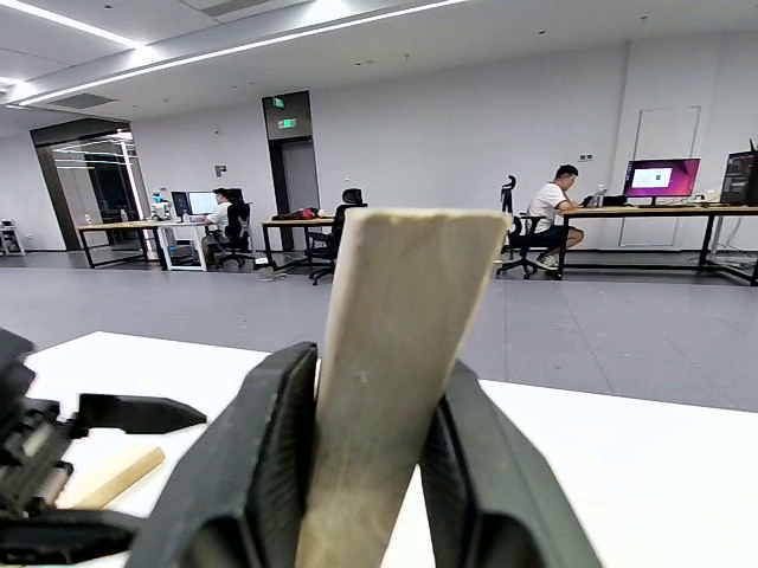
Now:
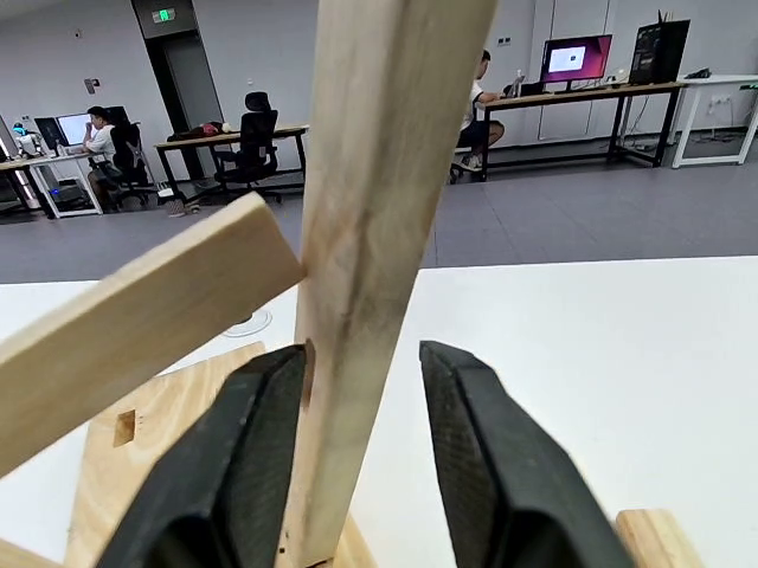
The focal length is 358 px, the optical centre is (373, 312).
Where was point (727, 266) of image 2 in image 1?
out of view
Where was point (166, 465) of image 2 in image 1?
on the gripper
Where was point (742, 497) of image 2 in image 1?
out of view
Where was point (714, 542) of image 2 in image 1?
out of view
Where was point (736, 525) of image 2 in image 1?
out of view
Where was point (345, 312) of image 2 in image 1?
moved
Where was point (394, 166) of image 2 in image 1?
moved
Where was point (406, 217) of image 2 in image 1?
moved
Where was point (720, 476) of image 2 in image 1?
out of view
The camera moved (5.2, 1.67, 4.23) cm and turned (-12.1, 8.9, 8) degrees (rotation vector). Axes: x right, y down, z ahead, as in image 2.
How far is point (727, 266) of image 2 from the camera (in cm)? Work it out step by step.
Same point in image 1: out of view, so can't triangulate
Depth ≈ 37.1 cm
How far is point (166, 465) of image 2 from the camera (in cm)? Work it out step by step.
Same point in image 1: it moves with the camera, so can't triangulate
Depth ≈ 5.8 cm
